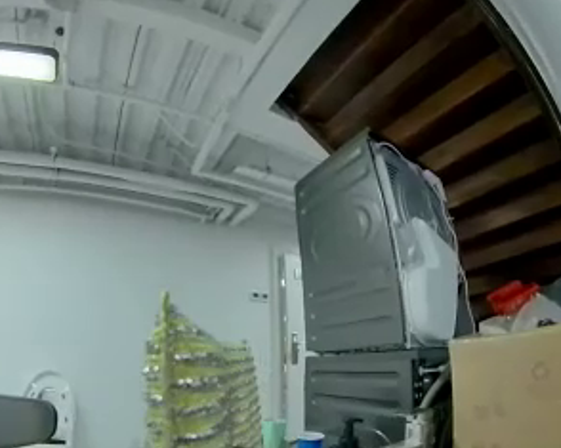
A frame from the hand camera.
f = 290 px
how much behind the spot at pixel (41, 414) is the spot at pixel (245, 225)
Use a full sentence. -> The depth of the spot at pixel (245, 225) minus the depth of the spot at pixel (41, 414) comes out to 3.06 meters.
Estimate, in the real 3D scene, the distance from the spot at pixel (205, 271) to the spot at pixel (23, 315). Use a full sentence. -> The distance of the spot at pixel (205, 271) from the spot at pixel (23, 315) is about 1.64 meters.
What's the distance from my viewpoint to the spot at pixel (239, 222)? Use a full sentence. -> The distance between the lens and the spot at pixel (239, 222) is 2.97 meters.
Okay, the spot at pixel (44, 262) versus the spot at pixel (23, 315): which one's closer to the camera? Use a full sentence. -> Comparing the spot at pixel (44, 262) and the spot at pixel (23, 315), the smaller distance from the camera belongs to the spot at pixel (23, 315).
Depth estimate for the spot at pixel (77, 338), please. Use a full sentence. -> Along the camera's viewing axis, the spot at pixel (77, 338) is 1.68 meters out.
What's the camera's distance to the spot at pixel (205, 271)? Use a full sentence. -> From the lens, the spot at pixel (205, 271) is about 2.63 meters away.
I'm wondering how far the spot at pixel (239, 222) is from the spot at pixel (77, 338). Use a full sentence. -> The direct distance between the spot at pixel (77, 338) and the spot at pixel (239, 222) works out to 1.89 meters.
